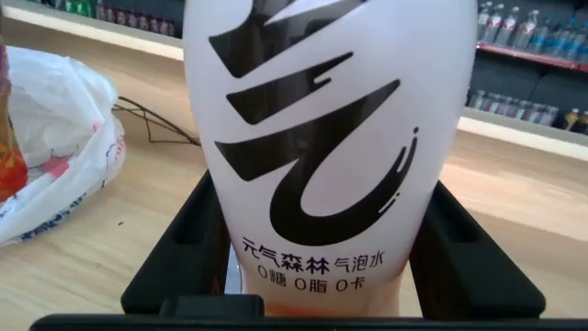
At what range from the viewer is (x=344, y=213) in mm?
68

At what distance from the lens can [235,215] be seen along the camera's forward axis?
0.256 feet

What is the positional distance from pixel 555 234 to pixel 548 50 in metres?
1.48

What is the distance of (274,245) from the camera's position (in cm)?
7.6

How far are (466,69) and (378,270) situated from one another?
0.05 m

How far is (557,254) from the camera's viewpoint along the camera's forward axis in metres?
0.45

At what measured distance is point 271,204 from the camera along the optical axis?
0.07 m

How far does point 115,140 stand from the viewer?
351 millimetres

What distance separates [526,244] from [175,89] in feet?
2.21

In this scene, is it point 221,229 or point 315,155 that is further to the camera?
point 221,229

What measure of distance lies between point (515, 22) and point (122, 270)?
6.448 ft

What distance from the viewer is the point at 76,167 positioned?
1.015 feet

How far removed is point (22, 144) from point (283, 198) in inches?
18.32

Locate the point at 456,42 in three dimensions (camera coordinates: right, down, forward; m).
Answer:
(0.031, -0.023, 0.056)

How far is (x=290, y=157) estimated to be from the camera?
6.2cm

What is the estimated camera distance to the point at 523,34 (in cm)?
150.2

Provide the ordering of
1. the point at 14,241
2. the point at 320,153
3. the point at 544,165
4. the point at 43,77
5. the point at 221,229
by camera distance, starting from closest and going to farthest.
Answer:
1. the point at 320,153
2. the point at 221,229
3. the point at 14,241
4. the point at 43,77
5. the point at 544,165

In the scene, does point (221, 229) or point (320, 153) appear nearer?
point (320, 153)

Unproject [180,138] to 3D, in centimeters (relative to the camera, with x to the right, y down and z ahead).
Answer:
(-21.3, -5.2, 56.7)

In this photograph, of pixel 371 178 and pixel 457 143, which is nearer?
pixel 371 178

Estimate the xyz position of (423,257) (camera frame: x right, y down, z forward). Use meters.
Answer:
(0.039, 0.027, 0.088)

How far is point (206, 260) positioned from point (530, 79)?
6.592 feet

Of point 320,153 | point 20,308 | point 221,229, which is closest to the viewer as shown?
point 320,153
